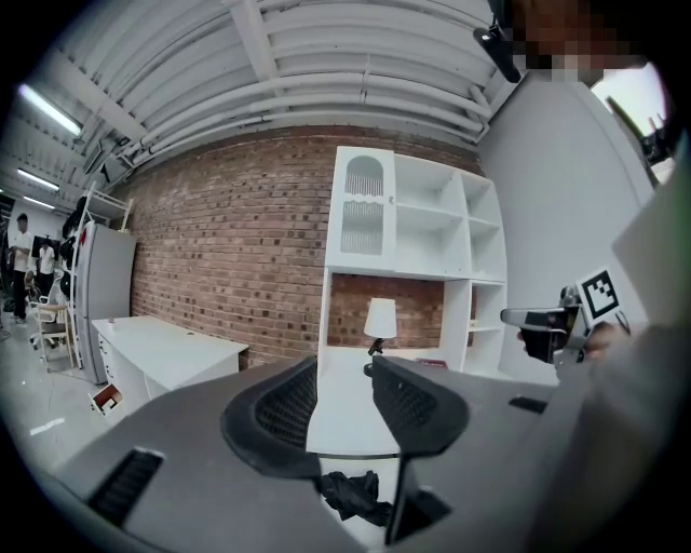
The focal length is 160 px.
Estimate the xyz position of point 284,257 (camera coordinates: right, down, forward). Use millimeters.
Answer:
(-390, -118, 1022)

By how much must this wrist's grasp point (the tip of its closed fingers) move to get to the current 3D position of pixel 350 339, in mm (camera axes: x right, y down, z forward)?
(27, 343, 864)

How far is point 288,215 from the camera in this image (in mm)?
1047

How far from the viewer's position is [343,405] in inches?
19.22

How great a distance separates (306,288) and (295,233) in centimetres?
37.0

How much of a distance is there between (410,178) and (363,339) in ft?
3.499

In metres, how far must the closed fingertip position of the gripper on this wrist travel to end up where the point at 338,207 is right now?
0.697

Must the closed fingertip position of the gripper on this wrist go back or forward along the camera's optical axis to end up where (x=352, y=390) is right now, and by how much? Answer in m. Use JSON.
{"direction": "forward", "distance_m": 0.478}

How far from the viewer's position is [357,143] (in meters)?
1.111

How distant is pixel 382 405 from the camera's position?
8.4 centimetres

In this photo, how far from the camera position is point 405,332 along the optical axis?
97.8cm

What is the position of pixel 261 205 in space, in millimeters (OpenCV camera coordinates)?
(-596, -506, 1055)

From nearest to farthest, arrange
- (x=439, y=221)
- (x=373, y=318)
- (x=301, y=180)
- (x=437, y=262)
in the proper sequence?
(x=373, y=318), (x=439, y=221), (x=437, y=262), (x=301, y=180)

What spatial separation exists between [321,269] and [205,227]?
40.09 inches

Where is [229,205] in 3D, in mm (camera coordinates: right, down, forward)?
(-890, -543, 1058)

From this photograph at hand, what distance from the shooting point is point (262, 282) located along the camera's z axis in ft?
3.306

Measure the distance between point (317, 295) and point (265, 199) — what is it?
79.7 cm

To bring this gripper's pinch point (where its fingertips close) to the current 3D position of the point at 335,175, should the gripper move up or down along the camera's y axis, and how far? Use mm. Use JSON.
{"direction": "up", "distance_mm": 542}

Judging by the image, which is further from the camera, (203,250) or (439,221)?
(203,250)

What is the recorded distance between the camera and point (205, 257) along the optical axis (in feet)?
3.356

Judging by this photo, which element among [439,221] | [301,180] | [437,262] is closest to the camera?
[439,221]

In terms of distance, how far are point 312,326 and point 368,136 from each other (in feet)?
5.073

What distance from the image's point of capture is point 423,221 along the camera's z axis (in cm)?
86.1

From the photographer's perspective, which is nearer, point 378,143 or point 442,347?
point 442,347

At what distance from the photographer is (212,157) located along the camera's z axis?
3.650ft

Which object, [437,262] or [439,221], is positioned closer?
[439,221]

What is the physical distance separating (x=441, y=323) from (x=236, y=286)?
1405mm
